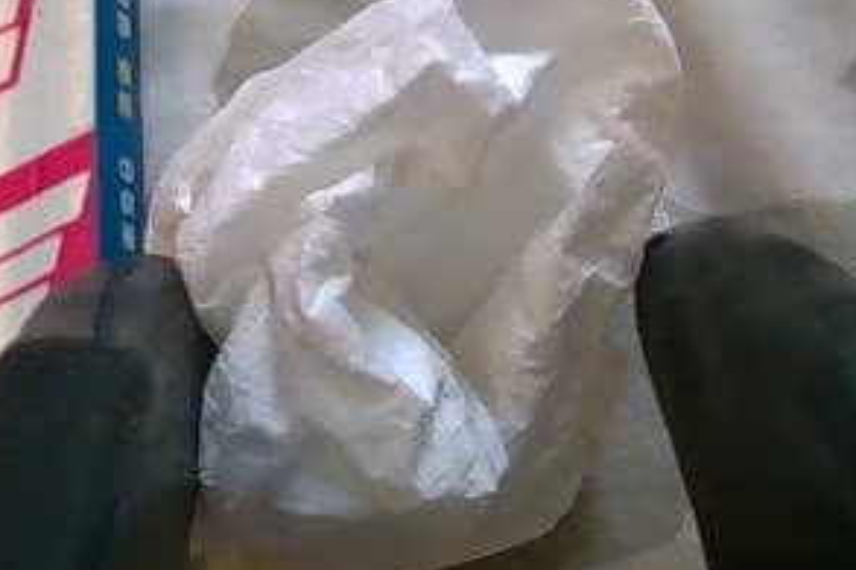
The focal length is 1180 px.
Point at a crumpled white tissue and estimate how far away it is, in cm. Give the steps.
Location: (413, 267)
Edges: (184, 273), (615, 391)
Size in pixels = √((615 − 184)² + (391 − 273)²) = 447 px
Physical size ≈ 4.2 cm
Depth = focal length × physical size ÷ size in pixels = 1180 × 4.2 ÷ 447 = 11.1 cm
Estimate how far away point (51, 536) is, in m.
0.06
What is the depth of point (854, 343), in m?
0.08
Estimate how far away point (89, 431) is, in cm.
7.4
